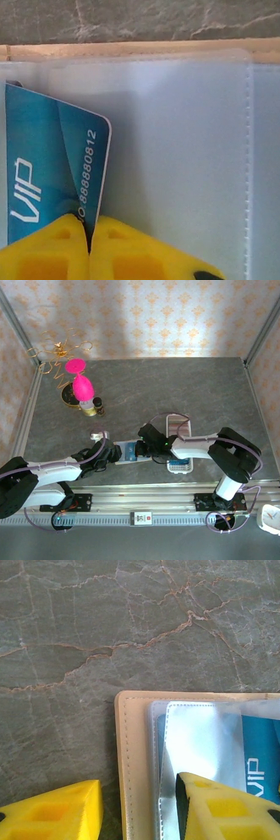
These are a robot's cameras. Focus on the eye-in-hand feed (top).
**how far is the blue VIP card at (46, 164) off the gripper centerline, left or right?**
It comes to 1.3 cm left.

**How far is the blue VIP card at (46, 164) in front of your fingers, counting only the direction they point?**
1.0 cm ahead.

